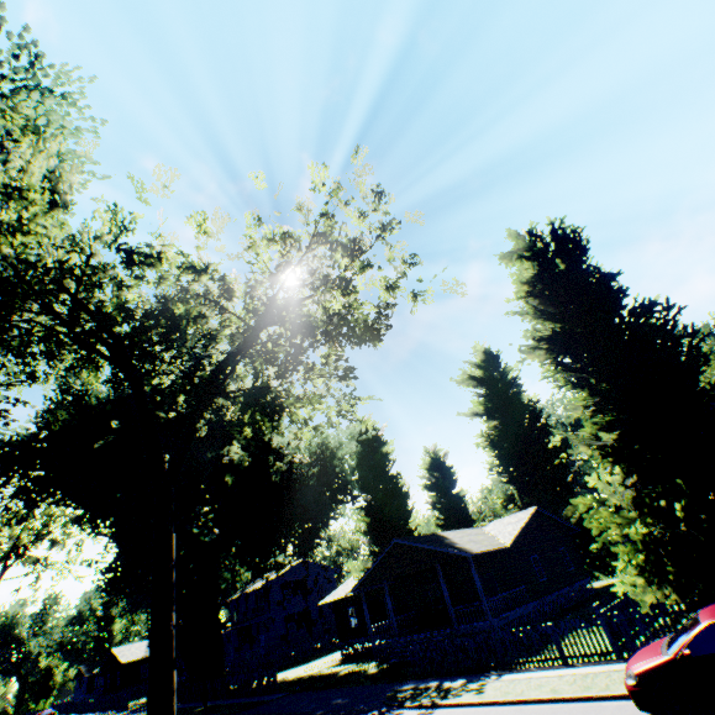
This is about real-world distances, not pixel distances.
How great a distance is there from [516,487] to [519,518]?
9973 mm

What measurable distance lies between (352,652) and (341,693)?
18.0 metres

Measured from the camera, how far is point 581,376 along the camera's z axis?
1555 centimetres

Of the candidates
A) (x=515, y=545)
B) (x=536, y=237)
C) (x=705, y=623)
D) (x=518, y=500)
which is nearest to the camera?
(x=705, y=623)

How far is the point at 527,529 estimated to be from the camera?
29053 millimetres

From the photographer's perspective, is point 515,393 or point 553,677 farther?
point 515,393

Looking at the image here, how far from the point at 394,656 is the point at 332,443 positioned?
19551 mm

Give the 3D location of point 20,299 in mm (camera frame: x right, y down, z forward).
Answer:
(-6306, -1085, 7594)

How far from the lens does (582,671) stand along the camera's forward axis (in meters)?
12.3

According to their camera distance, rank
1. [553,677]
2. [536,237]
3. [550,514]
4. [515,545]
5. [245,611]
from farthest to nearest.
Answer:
1. [245,611]
2. [550,514]
3. [515,545]
4. [536,237]
5. [553,677]

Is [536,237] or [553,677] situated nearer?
[553,677]

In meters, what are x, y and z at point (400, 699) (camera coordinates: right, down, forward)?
(1.68, 13.16, 15.05)

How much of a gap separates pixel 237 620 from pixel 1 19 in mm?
58952

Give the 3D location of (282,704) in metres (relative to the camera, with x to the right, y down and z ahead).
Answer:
(-3.97, 18.42, 20.94)

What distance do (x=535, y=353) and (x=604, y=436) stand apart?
411cm

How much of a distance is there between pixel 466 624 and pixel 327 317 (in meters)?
23.7

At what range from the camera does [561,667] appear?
13.3 meters

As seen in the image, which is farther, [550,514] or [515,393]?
[515,393]

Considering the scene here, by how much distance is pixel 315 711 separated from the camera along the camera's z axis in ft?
56.8

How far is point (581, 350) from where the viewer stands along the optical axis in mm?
15018

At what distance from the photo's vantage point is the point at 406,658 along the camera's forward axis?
23.3 m

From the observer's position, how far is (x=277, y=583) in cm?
4863

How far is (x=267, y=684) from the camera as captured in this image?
25.8m
